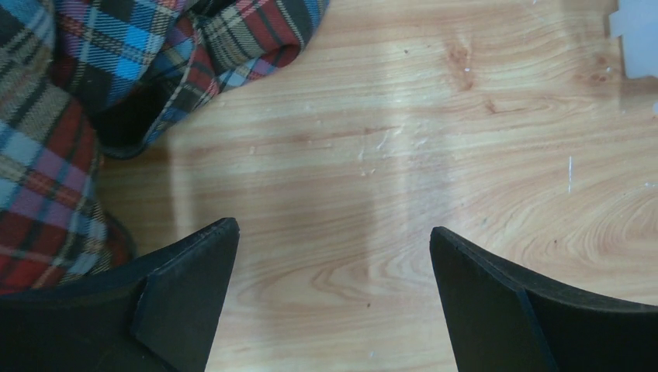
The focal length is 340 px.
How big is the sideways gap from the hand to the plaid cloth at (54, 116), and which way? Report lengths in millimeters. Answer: left 85 millimeters
